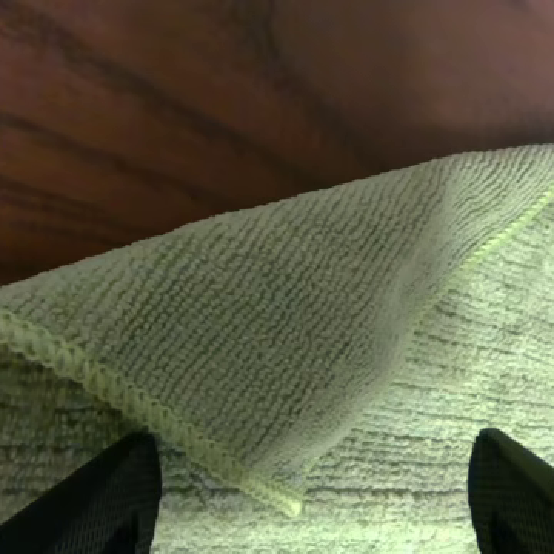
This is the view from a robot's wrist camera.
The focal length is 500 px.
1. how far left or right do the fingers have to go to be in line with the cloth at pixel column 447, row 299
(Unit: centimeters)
right: 4 centimeters
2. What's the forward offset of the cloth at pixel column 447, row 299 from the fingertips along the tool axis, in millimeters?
about 58 millimeters
